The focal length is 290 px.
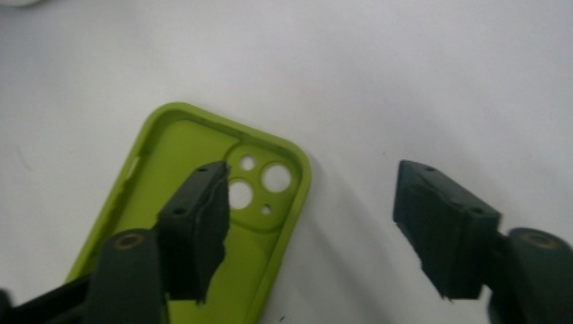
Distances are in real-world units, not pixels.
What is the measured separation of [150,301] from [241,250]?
82 millimetres

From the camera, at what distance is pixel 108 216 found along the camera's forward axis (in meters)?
0.131

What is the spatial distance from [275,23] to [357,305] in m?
0.137

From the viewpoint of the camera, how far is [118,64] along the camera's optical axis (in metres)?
0.148

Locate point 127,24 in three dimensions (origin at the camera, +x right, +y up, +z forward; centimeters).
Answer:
(-8.2, 7.1, 15.2)

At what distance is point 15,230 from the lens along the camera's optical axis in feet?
0.439

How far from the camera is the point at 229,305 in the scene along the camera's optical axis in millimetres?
122

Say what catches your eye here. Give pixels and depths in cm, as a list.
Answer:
- case [183, 147]: 13.7 cm

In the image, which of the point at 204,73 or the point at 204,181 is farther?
the point at 204,73

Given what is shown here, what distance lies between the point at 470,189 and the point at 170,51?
0.156 metres

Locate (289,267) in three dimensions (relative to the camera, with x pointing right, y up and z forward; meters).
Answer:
(0.002, -0.045, 0.125)

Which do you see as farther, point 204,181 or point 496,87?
point 496,87

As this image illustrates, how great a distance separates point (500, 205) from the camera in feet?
0.411

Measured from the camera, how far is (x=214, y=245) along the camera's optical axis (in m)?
0.078

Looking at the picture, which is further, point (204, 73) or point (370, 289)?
point (204, 73)

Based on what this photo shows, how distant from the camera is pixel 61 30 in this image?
0.503 ft

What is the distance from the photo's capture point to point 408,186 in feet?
0.296

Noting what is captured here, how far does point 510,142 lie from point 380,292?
8.8cm
